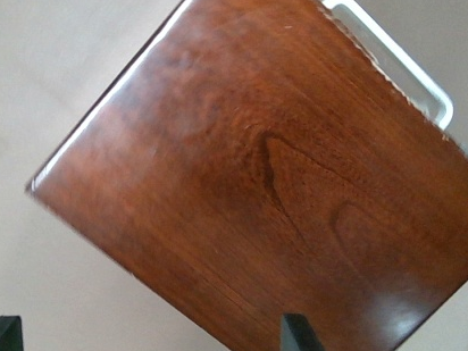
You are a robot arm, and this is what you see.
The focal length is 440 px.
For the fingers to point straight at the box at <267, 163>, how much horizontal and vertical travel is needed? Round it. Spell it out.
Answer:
Right by eight centimetres, up by five centimetres.
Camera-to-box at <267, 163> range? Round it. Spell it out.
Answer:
Thirty-five centimetres.
